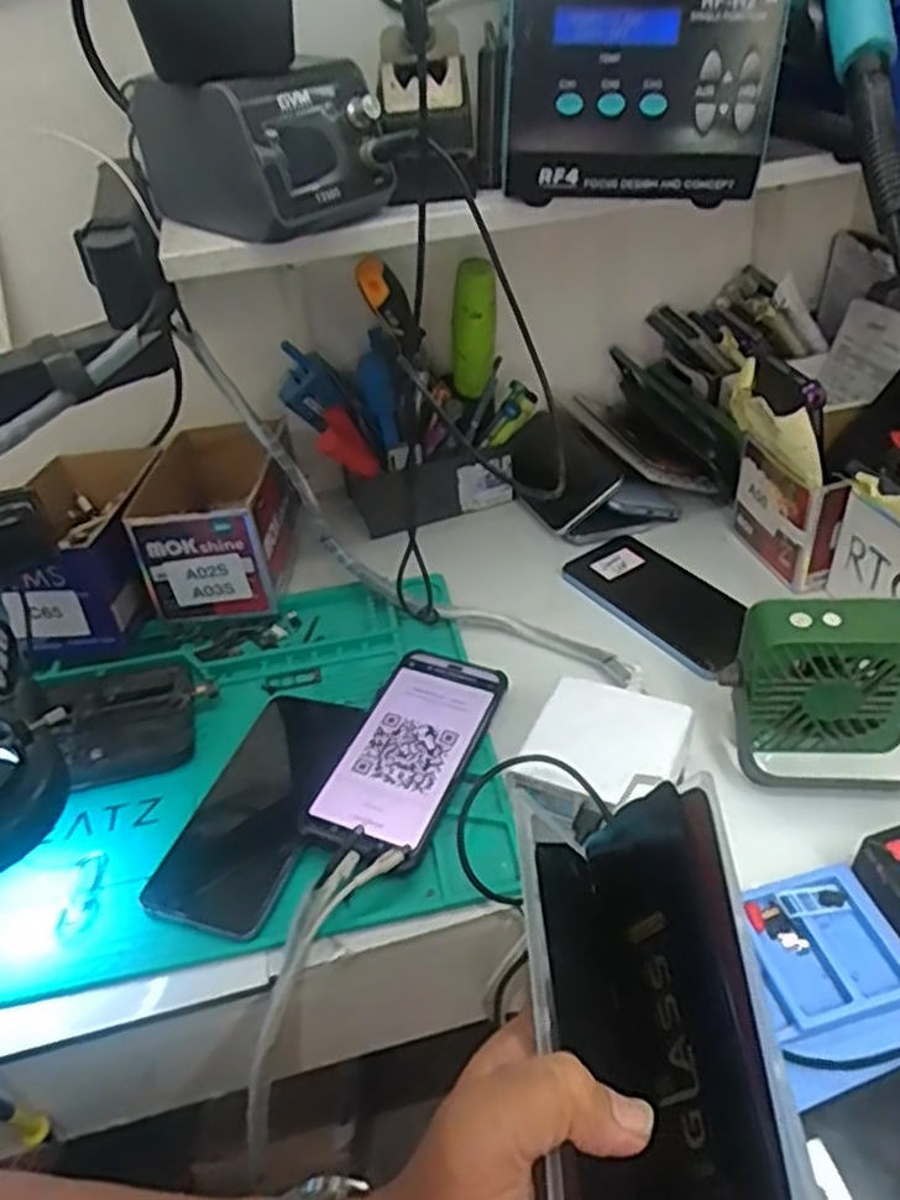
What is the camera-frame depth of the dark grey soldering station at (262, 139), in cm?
51.4
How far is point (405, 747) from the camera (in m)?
0.517
